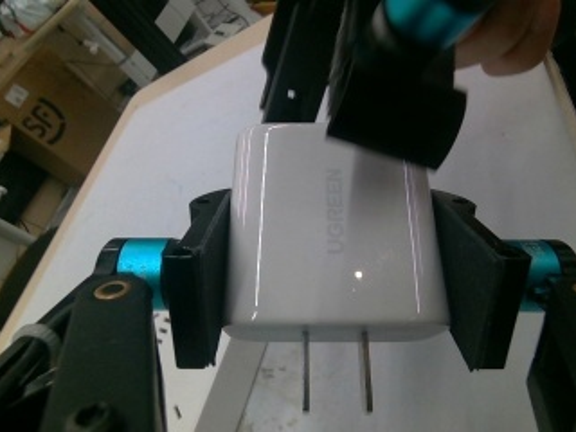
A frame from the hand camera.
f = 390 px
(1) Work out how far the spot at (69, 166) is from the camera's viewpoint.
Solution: 239 cm
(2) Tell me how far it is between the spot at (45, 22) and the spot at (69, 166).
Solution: 82 cm
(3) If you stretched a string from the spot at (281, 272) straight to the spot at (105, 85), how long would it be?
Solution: 301 cm
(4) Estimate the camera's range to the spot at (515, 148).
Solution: 21 cm
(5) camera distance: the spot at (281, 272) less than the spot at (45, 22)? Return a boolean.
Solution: true
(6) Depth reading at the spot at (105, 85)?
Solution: 267 cm
